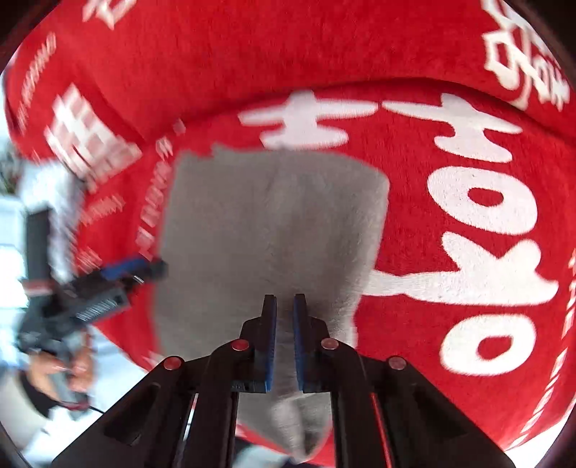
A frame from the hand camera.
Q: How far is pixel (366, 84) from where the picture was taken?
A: 21.1 centimetres
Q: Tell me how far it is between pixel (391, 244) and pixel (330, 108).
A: 17.9 centimetres
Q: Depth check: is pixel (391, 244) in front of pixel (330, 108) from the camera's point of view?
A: Yes
